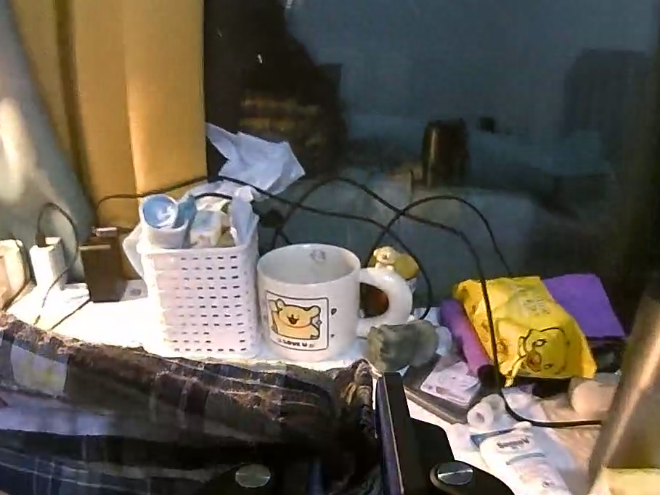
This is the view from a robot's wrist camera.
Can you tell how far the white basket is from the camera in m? I'd say 0.373 metres.
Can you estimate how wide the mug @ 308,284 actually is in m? Maybe 0.138 metres.
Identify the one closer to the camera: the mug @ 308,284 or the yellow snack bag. Looks like the yellow snack bag.
